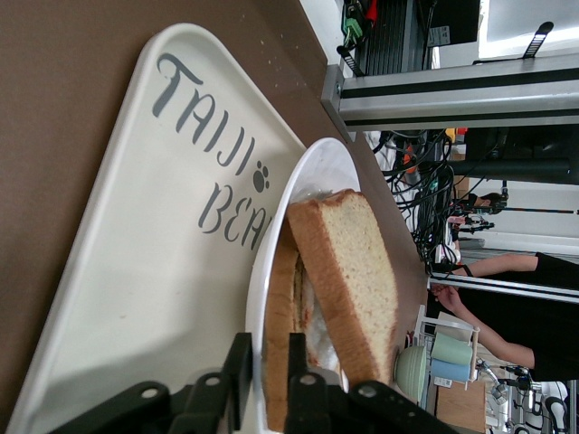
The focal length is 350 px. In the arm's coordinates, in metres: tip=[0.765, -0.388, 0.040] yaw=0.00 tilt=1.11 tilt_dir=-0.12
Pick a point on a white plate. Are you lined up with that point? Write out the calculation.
White plate: pixel (324, 169)
Going straight down, the gripper lands at: (261, 350)
Error right in the picture ≈ 0.097 m
Error up in the picture ≈ 0.080 m
Picture right, in the arm's axes = (cos(yaw), sin(yaw)) = (cos(0.00), sin(0.00)) = (1.000, 0.000)
Picture up, in the arm's axes = (-sin(yaw), cos(yaw)) = (0.000, 1.000)
Move = error right × picture right + error up × picture up = 0.097 × (1.000, 0.000) + 0.080 × (0.000, 1.000) = (0.097, 0.080) m
Goal = tip + move = (0.765, -0.388) + (0.097, 0.080) = (0.862, -0.308) m
Distance to move = √(0.097² + 0.080²) = 0.126 m
Lined up (within 0.02 m)? 0.126 ≥ 0.02, so no
